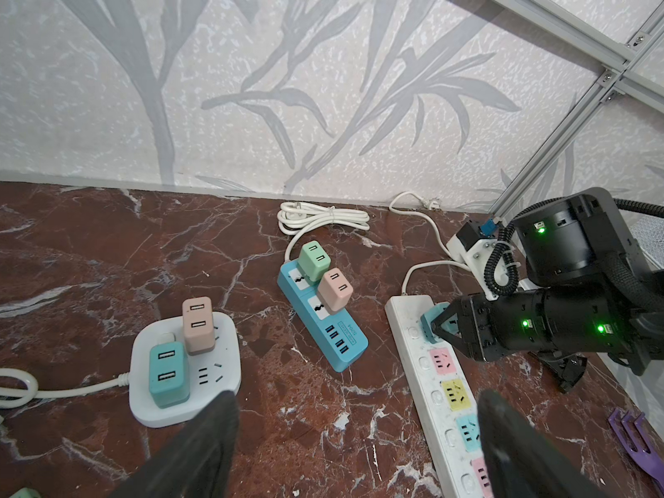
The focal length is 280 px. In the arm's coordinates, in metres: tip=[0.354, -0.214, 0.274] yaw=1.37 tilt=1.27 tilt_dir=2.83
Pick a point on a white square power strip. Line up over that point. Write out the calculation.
White square power strip: pixel (214, 367)
Going straight down, the gripper lands: below the image
Gap right in the image ~ -0.075 m
Gap up in the image ~ 0.099 m
Image right, in the arm's axes = (cos(yaw), sin(yaw)) = (cos(1.37), sin(1.37)) = (0.199, 0.980)
Image up, in the arm's axes = (-sin(yaw), cos(yaw)) = (-0.980, 0.199)
Move = gap right * image right + gap up * image up = -0.075 * (0.199, 0.980) + 0.099 * (-0.980, 0.199) = (-0.112, -0.054) m
Goal = tip + move = (0.354, -0.214) + (-0.112, -0.054) = (0.242, -0.268) m
Length of the move = sqrt((-0.112)**2 + (-0.054)**2) = 0.124 m
Lined up to begin with (within 0.02 m)? 0.124 >= 0.02, so no
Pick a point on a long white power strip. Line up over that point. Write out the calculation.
Long white power strip: pixel (435, 376)
Going straight down, the gripper lands: below the image
Gap right in the image ~ 0.199 m
Gap up in the image ~ 0.123 m
Image right, in the arm's axes = (cos(yaw), sin(yaw)) = (cos(1.37), sin(1.37)) = (0.199, 0.980)
Image up, in the arm's axes = (-sin(yaw), cos(yaw)) = (-0.980, 0.199)
Move = gap right * image right + gap up * image up = 0.199 * (0.199, 0.980) + 0.123 * (-0.980, 0.199) = (-0.081, 0.219) m
Goal = tip + move = (0.354, -0.214) + (-0.081, 0.219) = (0.273, 0.005) m
Length of the move = sqrt((-0.081)**2 + 0.219**2) = 0.233 m
Lined up to begin with (within 0.02 m)? 0.233 >= 0.02, so no
